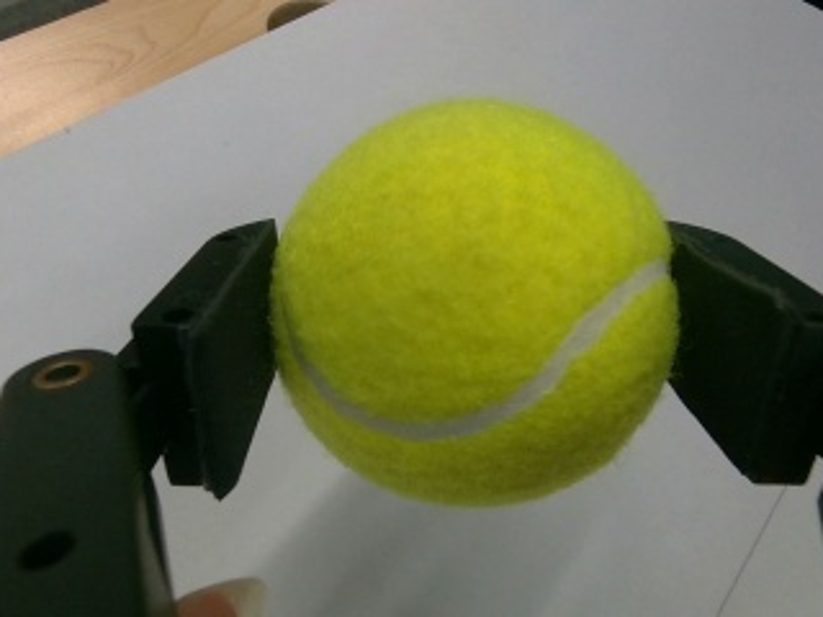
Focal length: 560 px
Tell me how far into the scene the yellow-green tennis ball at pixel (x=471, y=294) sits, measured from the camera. 6 cm
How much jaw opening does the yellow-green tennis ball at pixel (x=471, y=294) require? 5 cm
